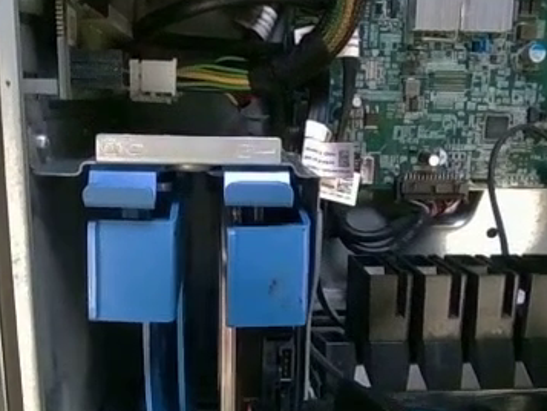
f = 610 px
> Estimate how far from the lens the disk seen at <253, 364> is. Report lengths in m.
The distance from the camera to the disk seen at <253, 364> is 0.164 m.
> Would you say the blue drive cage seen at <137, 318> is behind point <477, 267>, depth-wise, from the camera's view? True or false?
False
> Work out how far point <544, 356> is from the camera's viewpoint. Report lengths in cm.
The camera sees point <544, 356> at a depth of 23.2 cm.
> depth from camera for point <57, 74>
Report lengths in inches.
From where the picture was taken, point <57, 74> is about 6.0 in away.
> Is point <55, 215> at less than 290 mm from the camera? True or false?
True
